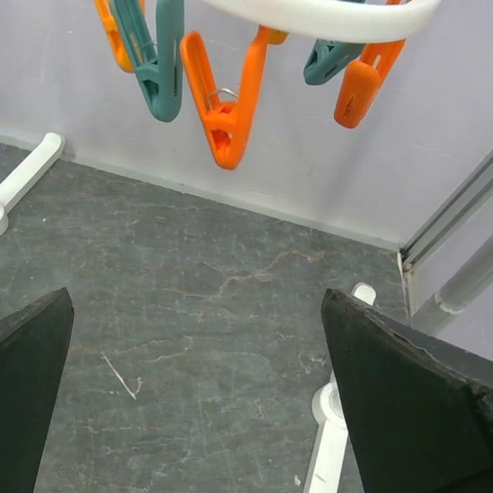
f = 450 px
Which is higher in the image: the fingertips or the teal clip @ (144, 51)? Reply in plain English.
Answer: In the image, the teal clip @ (144, 51) appears higher than the fingertips.
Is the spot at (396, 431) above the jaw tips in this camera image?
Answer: No.
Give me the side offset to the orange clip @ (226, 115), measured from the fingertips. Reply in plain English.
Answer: Maybe 12mm to the right.
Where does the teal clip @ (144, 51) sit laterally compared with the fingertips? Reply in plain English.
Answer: For the teal clip @ (144, 51): 25mm to the left.
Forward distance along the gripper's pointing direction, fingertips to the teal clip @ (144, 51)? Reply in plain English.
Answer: 118mm more.
